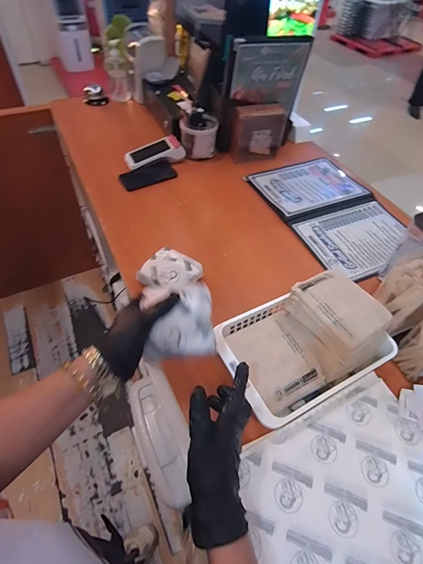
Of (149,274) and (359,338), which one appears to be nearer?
(359,338)

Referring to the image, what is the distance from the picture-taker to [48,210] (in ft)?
4.97

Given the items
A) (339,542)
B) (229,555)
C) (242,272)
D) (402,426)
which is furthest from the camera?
(242,272)

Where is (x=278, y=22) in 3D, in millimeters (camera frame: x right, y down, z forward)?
(341, -1311, 1618)

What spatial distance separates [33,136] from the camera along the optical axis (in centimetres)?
124.2

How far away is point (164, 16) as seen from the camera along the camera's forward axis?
1.12m

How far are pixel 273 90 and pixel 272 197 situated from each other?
338mm

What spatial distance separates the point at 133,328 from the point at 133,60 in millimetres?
1123

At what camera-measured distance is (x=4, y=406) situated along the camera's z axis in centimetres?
37.4

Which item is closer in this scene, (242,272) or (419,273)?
(419,273)

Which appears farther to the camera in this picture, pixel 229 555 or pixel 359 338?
pixel 359 338

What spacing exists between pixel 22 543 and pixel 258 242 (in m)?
0.69

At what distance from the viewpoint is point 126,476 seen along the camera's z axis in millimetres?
1262

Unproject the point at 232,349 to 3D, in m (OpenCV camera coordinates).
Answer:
(0.037, 0.120, 0.570)

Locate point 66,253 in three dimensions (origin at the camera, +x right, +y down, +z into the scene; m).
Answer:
(-0.786, -0.152, 1.727)

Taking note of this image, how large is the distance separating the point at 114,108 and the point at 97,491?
148.1 cm

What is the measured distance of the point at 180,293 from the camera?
0.47 m

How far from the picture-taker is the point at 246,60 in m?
0.87

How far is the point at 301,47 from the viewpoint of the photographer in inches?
35.03

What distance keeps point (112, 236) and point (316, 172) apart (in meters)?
0.66

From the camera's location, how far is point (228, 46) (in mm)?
853

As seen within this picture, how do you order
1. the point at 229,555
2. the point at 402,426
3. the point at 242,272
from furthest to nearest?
the point at 242,272, the point at 402,426, the point at 229,555

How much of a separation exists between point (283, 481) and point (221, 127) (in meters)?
0.95
